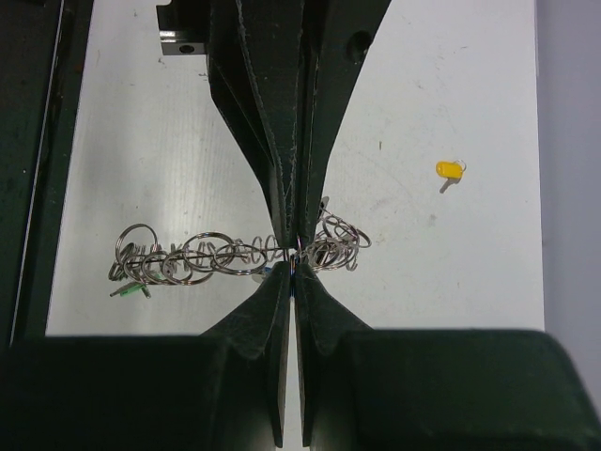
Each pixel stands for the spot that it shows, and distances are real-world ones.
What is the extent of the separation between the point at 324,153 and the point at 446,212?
449 millimetres

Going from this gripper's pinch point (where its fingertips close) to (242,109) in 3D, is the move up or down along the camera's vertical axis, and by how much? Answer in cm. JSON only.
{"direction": "up", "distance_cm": 6.2}

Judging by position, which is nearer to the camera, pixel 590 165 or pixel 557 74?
pixel 590 165

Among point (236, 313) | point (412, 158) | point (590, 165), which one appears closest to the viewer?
point (236, 313)

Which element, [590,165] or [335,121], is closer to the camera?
[335,121]

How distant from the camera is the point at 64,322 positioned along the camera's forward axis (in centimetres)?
31.8

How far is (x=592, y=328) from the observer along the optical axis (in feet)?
1.828

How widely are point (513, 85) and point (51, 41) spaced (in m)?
0.670

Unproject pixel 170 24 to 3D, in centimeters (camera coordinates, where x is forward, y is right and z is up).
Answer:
(14.4, -5.0, 7.8)

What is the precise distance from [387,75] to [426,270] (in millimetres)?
272

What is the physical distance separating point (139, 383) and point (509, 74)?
75.8cm

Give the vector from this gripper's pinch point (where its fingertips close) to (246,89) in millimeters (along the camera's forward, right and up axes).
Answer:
(-13, -16, 68)

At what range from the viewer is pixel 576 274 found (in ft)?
1.918

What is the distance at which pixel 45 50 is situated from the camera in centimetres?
32.9

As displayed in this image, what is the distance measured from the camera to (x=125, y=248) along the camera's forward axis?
34.1 cm

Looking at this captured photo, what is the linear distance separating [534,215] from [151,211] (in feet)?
1.986

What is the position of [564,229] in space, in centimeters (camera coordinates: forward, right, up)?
(60.7, 44.2, -0.9)

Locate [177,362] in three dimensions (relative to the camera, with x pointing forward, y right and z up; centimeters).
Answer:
(3.2, -1.1, -1.2)

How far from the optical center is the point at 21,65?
319mm

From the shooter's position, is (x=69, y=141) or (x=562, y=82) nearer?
(x=69, y=141)

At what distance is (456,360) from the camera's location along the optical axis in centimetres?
3.2

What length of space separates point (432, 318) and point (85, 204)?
0.436 metres

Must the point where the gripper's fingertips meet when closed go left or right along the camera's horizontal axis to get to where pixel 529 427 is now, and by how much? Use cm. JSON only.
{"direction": "right", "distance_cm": 2.1}

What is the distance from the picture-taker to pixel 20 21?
1.056ft

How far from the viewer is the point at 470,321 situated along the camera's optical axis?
53.2cm

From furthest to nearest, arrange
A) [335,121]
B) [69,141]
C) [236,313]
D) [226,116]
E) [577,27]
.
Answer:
[577,27] > [69,141] > [226,116] > [335,121] > [236,313]

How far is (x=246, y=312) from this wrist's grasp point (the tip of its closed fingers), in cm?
5.7
